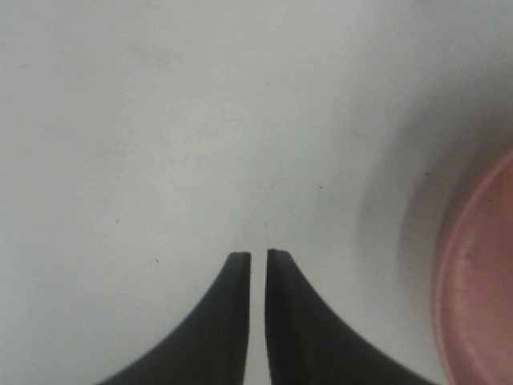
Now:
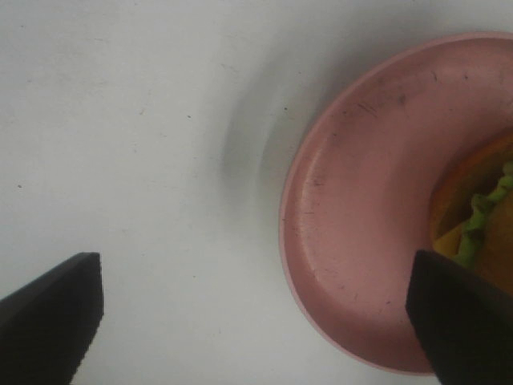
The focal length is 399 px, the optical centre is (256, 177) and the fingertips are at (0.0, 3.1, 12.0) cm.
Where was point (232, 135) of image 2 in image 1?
[368, 204]
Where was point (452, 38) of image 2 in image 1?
out of view
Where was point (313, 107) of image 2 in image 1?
[460, 170]
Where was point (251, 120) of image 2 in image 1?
[388, 188]
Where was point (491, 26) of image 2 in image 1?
out of view
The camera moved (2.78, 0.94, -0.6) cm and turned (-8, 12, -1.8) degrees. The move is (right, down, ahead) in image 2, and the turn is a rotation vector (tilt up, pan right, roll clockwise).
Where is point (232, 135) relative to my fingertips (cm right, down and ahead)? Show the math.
In image 1: (368, 204)
Lens distortion: small
With the camera's turn undone = (368, 204) rotated by (8, -12, 1.8) degrees = (282, 150)
Shift in x = 282 − 232 = 50 px
Pixels from centre = 282 − 256 = 26 px
Depth = (focal length × move right − pixels from centre × move ahead) ÷ shift = (399 × 2.78 − 26 × (-0.6)) ÷ 50 = (1109.22 − (-15.6)) ÷ 50 = 1124.82 ÷ 50 = 22.5 cm
Right of the camera = (x − centre x) × depth ÷ focal length = (232 − 256) × 22.5 ÷ 399 = -1.4 cm
Down from the camera = (y − centre y) × depth ÷ focal length = (135 − 177) × 22.5 ÷ 399 = -2.4 cm
Offset = (right, down, depth) − fingertips = (-1.4, -2.4, 22.5) − (0.0, 3.1, 12.0) = (-1.4, -5.5, 10.5) cm
Between the fingers? no
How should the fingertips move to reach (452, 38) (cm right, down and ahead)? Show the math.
In image 1: out of view, so can't triangulate
Depth ≈ 20.3 cm
Right of the camera ≈ 9.8 cm
Down from the camera ≈ -7.0 cm
Offset = (right, down, depth) − fingertips = (9.8, -7.0, 20.3) − (0.0, 3.1, 12.0) = (9.8, -10.1, 8.3) cm
Between the fingers? no
